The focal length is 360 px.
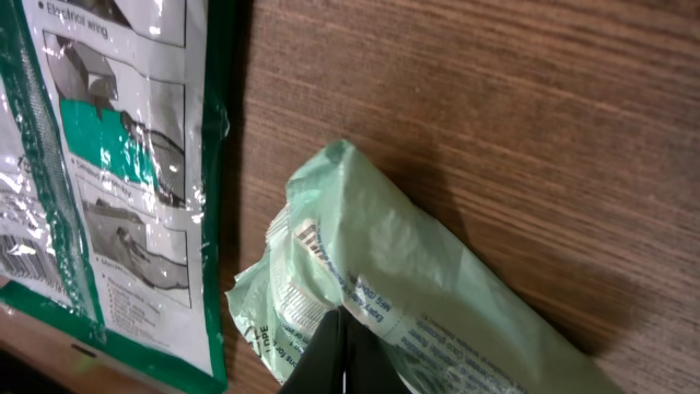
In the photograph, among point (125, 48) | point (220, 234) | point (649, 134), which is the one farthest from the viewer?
point (220, 234)

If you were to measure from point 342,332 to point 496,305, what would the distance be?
40mm

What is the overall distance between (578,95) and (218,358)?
0.533ft

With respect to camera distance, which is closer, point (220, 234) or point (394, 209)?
point (394, 209)

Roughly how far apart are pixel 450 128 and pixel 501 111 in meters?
0.01

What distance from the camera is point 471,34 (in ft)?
0.23

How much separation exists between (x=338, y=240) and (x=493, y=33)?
2.13 inches

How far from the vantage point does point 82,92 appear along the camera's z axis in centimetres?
10.2

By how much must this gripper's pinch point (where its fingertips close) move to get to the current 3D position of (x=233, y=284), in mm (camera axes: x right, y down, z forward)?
(-44, 0, 44)

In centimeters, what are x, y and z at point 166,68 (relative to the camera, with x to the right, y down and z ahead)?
(-4.5, -3.2, 8.8)

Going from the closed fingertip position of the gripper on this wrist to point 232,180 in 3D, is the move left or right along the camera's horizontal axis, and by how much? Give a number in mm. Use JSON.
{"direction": "left", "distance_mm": 36}

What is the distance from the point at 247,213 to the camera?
11.8cm

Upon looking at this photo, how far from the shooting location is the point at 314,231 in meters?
0.09

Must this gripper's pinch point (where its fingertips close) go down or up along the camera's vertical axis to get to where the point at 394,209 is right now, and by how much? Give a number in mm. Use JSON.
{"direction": "up", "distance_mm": 32}

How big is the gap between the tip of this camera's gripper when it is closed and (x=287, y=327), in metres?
0.02

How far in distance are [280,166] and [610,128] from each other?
0.08 meters

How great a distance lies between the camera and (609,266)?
3.25 inches

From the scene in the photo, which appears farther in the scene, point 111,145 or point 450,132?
point 111,145

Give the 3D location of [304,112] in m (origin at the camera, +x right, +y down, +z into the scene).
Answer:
(-0.011, -0.022, 0.093)

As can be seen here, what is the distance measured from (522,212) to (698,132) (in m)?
0.03

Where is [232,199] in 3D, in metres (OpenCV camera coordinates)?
(-0.038, 0.001, 0.118)

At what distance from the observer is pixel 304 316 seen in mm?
89

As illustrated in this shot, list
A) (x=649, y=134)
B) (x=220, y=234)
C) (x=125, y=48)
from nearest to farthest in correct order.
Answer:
1. (x=649, y=134)
2. (x=125, y=48)
3. (x=220, y=234)

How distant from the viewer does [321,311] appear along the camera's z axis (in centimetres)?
8.6

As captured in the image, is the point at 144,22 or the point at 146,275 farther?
the point at 146,275

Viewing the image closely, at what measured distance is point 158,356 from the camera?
17.1cm

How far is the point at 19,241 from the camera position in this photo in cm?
15.9
